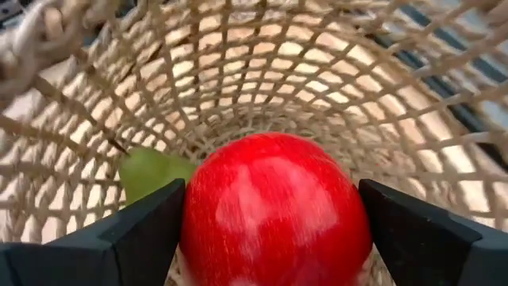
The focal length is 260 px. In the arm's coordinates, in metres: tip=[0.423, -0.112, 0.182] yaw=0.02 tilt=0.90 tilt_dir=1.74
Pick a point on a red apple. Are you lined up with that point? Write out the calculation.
Red apple: pixel (273, 210)
Going straight down, the gripper lands at: (276, 189)
Offset right in the image ~ 0.001 m
Offset up in the image ~ -0.017 m
Image right, in the arm's axes = (cos(yaw), sin(yaw)) = (cos(0.02), sin(0.02)) = (1.000, 0.020)
Image up, in the arm's axes = (-sin(yaw), cos(yaw)) = (-0.020, 1.000)
Move = offset right * image right + offset up * image up = 0.001 * (1.000, 0.020) + (-0.017) * (-0.020, 1.000) = (0.001, -0.017) m
New position = tip + move = (0.423, -0.112) + (0.001, -0.017) = (0.424, -0.129) m
Distance to move = sqrt(0.001**2 + (-0.017)**2) = 0.017 m
Lined up (within 0.02 m)? 0.017 < 0.02, so yes
